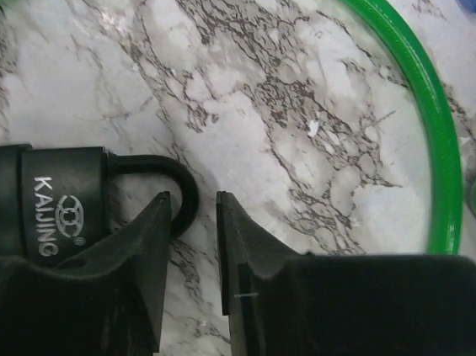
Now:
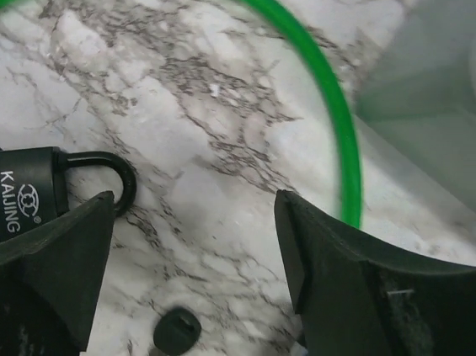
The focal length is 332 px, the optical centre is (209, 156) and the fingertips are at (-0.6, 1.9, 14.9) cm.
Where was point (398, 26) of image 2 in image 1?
out of view
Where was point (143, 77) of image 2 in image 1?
[234, 90]
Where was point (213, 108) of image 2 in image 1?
[305, 149]
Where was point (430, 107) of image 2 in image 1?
out of view
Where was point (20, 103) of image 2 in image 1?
[77, 84]
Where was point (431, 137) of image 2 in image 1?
out of view
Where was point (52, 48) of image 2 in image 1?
[134, 26]
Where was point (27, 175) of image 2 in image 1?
[70, 184]
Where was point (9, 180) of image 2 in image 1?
[46, 189]
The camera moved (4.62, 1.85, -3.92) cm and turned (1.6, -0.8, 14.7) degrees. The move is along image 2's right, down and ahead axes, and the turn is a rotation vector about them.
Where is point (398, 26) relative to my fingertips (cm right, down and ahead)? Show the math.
Same point in image 1: out of view, so can't triangulate
Estimated depth ≈ 21.8 cm
Right of the camera ≈ 12.6 cm
Down from the camera ≈ -8.7 cm
Offset = (right, down, depth) - fingertips = (12.6, -8.7, 21.8) - (-0.6, 1.9, 14.9) = (13.2, -10.6, 6.9) cm
Between the fingers? no
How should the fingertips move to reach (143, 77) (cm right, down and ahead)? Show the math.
Same point in image 1: (234, 90)
Lens distortion: small
Corrected for the turn = (234, 90) rotated by (-1.6, 0.8, -14.7) degrees = (222, 95)
Disparity in x = 222 - 143 = 79 px
Pixels from centre = 222 - 209 = 13 px
Depth = (focal length × move right - pixels from centre × move ahead) / disparity = (332 × 4.62 - 13 × (-3.92)) / 79 = (1533.84 - (-50.96)) / 79 = 1584.8 / 79 = 20.1 cm
Right of the camera = (x - centre x) × depth / focal length = (143 - 209) × 20.1 / 332 = -4.0 cm
Down from the camera = (y - centre y) × depth / focal length = (77 - 156) × 20.1 / 332 = -4.8 cm
Offset = (right, down, depth) - fingertips = (-4.0, -4.8, 20.1) - (-0.6, 1.9, 14.9) = (-3.4, -6.7, 5.2) cm
Between the fingers? no
